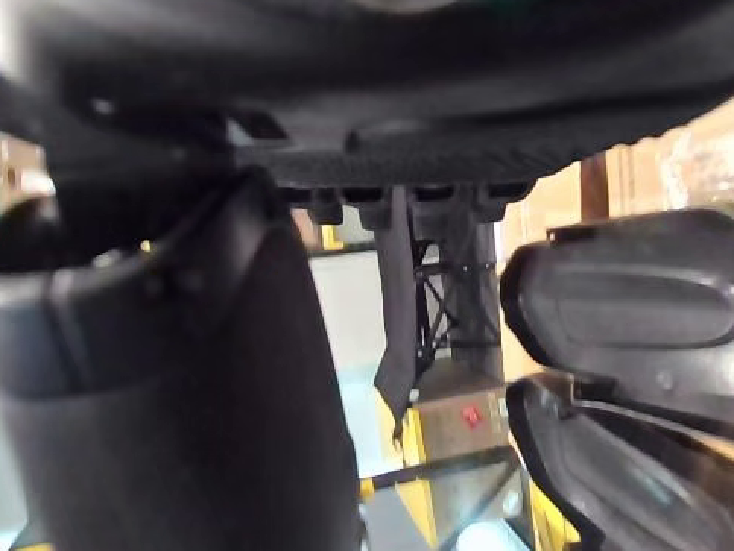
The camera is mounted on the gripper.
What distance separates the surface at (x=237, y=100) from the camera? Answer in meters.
Its depth is about 0.063 meters.
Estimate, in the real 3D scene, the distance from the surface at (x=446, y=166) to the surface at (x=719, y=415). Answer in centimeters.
About 29.1 centimeters apart.
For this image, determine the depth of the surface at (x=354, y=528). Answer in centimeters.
Somewhere near 8.8 centimeters.
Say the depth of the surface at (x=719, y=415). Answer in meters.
0.276 meters from the camera.
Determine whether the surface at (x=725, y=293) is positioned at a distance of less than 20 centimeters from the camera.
no
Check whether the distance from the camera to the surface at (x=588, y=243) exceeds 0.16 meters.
yes
